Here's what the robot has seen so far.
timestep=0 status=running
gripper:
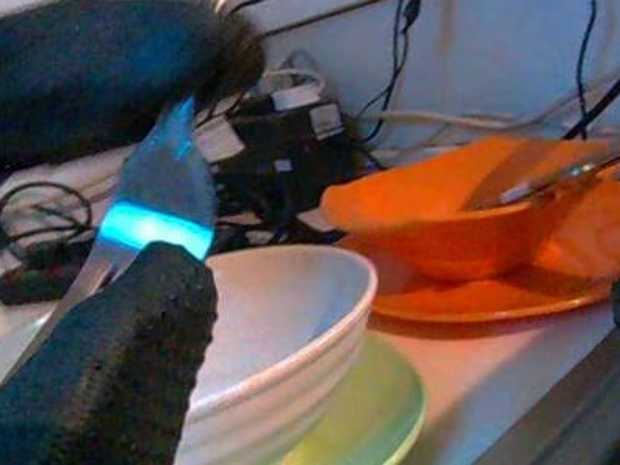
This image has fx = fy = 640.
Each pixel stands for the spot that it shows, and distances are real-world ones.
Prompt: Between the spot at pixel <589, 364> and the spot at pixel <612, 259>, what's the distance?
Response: roughly 10.2 cm

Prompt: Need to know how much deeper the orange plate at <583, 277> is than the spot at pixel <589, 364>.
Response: The orange plate at <583, 277> is farther by 7.4 cm.

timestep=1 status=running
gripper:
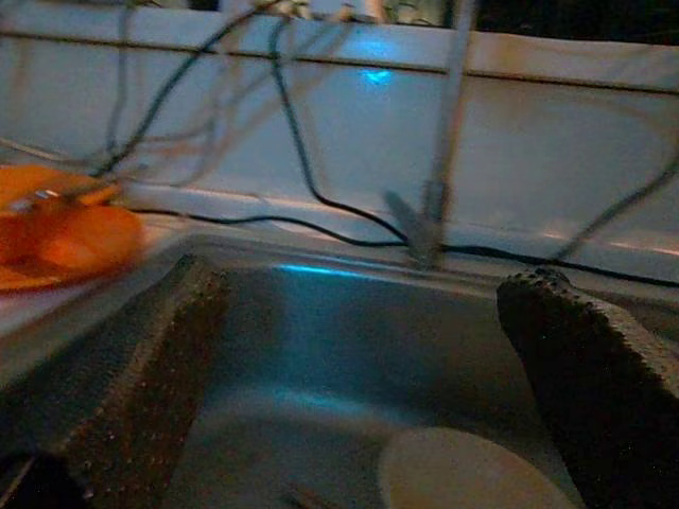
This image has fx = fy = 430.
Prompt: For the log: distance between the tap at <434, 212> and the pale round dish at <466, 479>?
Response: It's about 24.9 cm.

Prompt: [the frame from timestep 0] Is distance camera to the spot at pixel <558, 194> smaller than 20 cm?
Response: no

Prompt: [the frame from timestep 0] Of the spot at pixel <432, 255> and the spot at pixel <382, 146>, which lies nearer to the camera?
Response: The spot at pixel <432, 255> is closer to the camera.

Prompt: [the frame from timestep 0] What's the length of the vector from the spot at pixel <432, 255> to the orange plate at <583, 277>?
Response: My estimate is 8.6 cm.

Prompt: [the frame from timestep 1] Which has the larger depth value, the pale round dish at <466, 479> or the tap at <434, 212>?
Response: The more distant is the tap.

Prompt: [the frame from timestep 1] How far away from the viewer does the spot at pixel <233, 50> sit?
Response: The depth is 44.8 cm.

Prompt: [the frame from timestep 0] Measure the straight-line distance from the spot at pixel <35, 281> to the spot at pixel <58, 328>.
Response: 57.9 cm

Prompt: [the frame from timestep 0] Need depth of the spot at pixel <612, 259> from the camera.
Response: That's 34.2 cm.

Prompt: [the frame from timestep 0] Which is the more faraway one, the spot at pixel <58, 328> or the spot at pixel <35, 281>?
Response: The spot at pixel <35, 281> lies farther out.

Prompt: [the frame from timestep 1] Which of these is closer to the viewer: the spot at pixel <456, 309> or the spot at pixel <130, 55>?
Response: Should be the spot at pixel <456, 309>.

